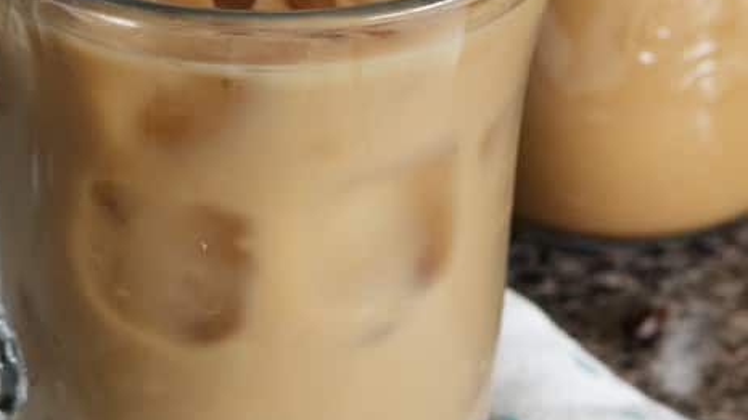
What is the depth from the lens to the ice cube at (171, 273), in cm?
62.5
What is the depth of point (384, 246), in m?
0.627
